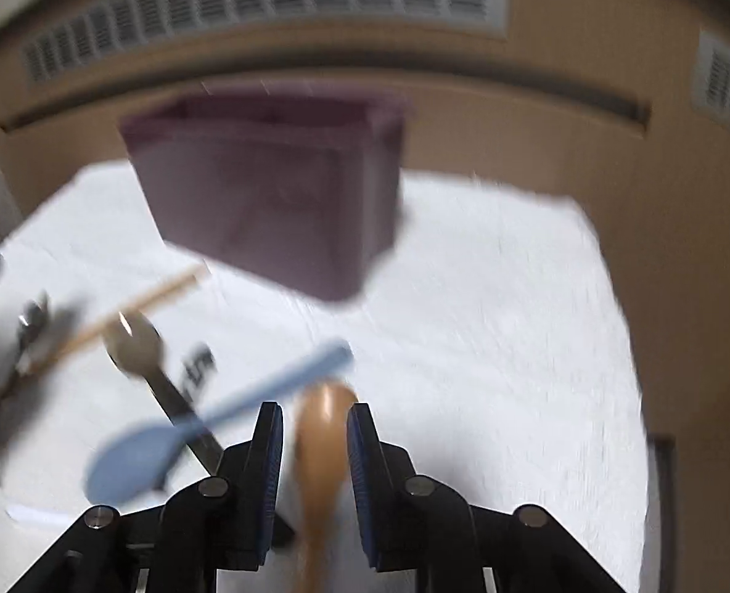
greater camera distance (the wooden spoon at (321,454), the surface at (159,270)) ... the surface at (159,270)
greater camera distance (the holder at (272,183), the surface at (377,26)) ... the surface at (377,26)
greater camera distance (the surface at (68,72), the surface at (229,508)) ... the surface at (68,72)
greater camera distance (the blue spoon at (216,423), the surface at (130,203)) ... the surface at (130,203)
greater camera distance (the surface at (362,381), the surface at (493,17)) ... the surface at (493,17)
